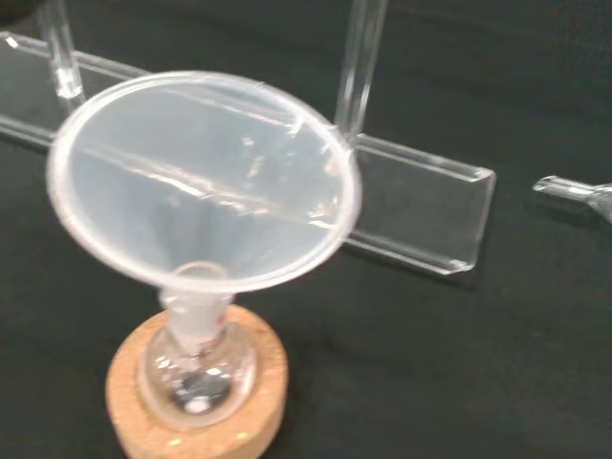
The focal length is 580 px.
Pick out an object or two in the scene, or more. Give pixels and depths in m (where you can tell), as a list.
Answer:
- rack (411,205): 0.394 m
- cork ring (192,412)
- weighing funnel (574,191): 0.403 m

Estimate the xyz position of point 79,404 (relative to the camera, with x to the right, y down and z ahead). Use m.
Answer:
(-0.111, 0.084, 0.285)

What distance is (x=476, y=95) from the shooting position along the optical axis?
0.492 metres

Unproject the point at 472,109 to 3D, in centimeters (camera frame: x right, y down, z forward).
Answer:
(13.3, -9.9, 47.8)

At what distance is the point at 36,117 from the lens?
1.404 ft

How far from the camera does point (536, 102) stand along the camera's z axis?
0.491 m

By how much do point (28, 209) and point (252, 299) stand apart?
156 millimetres

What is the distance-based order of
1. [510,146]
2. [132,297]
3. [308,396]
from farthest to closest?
1. [510,146]
2. [132,297]
3. [308,396]

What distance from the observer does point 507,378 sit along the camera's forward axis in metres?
0.313

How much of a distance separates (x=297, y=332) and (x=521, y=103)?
0.295 meters

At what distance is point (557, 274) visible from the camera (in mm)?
364

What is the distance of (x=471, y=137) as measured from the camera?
0.453m

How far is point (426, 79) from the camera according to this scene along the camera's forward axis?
0.502 meters

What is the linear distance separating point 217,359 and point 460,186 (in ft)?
0.751

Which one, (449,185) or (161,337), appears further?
(449,185)

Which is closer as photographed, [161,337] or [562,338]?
[161,337]

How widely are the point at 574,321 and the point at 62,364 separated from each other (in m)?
0.281

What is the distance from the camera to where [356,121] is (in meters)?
0.358
